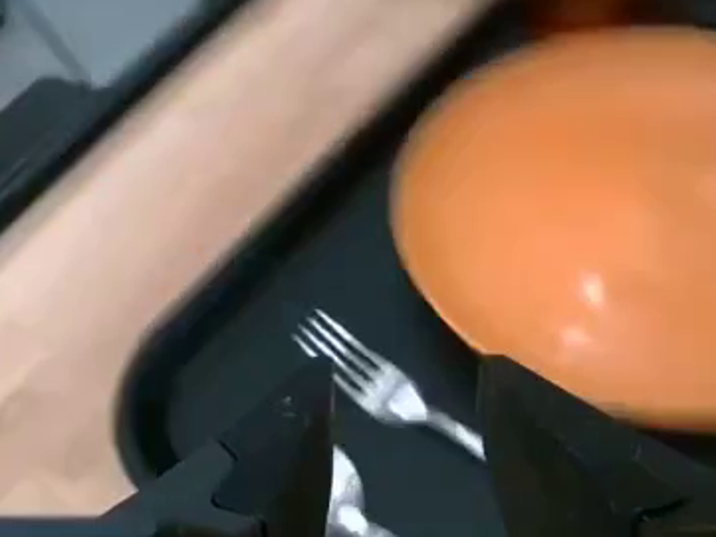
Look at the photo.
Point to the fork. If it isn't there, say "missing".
(356, 375)
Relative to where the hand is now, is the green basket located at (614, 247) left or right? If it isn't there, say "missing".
missing
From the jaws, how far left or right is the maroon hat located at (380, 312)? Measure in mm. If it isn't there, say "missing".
missing
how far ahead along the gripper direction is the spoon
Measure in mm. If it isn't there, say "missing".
149 millimetres along the approach axis.
